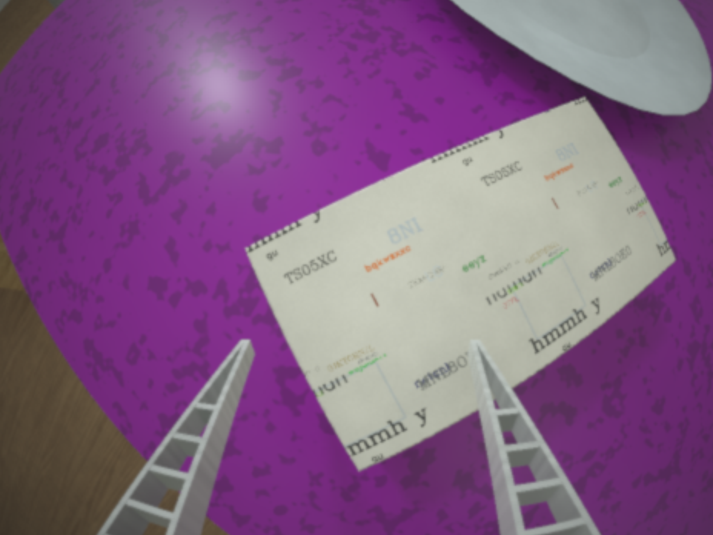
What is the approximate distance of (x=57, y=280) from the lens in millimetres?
155

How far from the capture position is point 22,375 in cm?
102.7

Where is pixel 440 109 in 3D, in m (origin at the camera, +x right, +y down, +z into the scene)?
(0.041, -0.078, 0.162)

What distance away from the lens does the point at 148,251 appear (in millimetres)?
156

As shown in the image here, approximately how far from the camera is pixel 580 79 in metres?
0.141

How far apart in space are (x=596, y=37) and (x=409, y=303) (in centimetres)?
22.7

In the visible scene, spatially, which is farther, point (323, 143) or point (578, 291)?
point (323, 143)

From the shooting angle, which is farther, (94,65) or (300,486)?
(94,65)

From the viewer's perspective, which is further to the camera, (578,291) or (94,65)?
(94,65)

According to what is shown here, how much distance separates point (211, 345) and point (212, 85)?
0.448ft

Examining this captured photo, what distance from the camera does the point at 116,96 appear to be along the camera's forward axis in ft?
0.564

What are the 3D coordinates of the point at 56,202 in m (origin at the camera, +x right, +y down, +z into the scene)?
(-0.186, -0.039, 0.163)

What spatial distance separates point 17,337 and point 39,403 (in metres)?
0.306

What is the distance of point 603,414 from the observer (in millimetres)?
136

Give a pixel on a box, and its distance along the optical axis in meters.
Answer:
[460,272], 0.112 meters

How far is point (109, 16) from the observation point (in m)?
0.187

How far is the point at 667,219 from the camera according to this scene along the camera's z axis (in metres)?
0.150

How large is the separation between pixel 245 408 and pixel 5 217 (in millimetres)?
223
